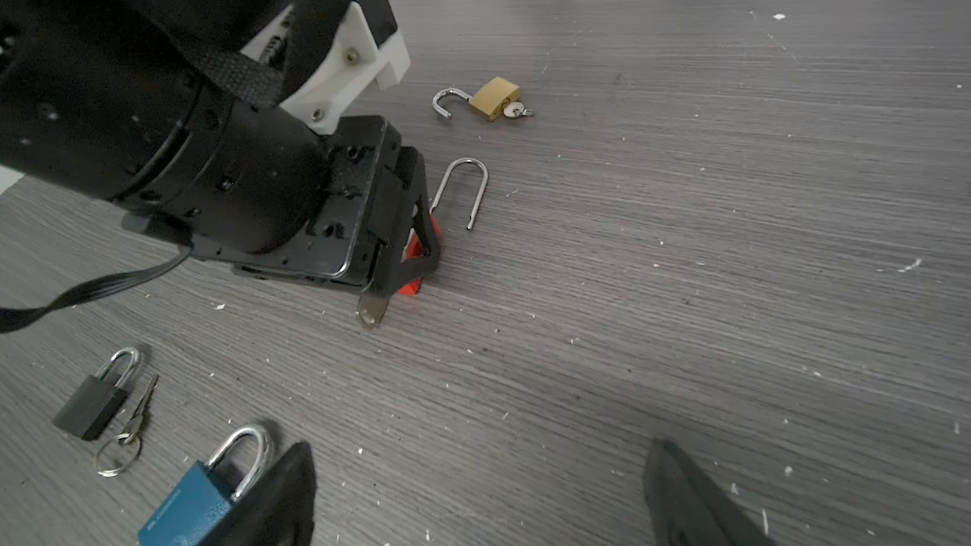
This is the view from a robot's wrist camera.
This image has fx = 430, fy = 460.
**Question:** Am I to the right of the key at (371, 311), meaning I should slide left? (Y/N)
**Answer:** Y

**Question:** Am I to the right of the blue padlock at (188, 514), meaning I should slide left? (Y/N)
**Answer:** Y

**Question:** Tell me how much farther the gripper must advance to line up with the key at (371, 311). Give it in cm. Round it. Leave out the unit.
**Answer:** 14

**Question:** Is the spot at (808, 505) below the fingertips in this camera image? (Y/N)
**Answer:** Y

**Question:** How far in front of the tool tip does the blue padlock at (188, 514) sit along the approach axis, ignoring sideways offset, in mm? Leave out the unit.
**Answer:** 61

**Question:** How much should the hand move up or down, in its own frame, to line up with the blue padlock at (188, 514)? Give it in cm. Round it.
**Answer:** down: 12

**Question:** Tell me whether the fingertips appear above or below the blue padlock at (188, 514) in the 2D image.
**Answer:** above

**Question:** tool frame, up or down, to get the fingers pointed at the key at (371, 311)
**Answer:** down

